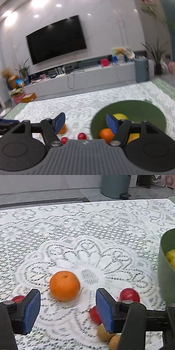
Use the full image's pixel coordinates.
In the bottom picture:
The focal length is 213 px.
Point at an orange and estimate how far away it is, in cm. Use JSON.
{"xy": [64, 285], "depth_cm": 30.6}
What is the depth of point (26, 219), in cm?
52.9
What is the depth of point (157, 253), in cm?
44.2
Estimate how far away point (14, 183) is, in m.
1.661
